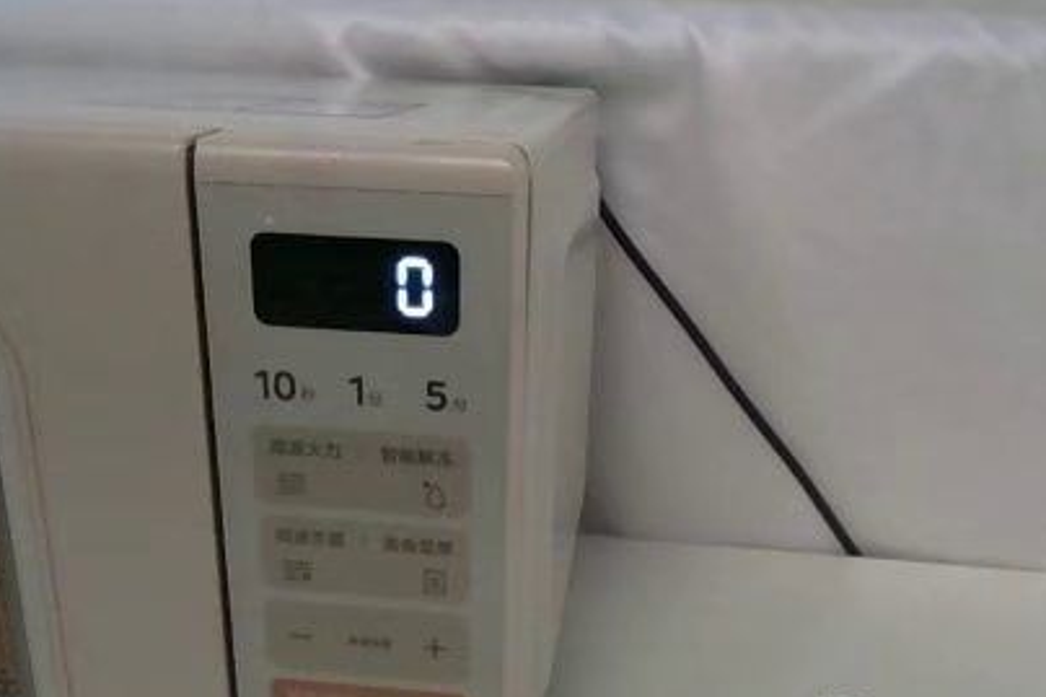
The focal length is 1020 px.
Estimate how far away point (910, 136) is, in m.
0.517
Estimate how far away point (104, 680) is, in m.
0.311
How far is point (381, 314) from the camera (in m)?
0.260
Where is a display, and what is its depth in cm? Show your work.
Pixel: (314, 278)
Opposite edges: (252, 277), (456, 289)
Size in pixels = √((456 - 252)² + (289 - 277)²) = 204 px
Real size ≈ 5.3 cm
Distance = focal length · real size / size in pixels = 1020 · 5.3 / 204 = 26.5 cm
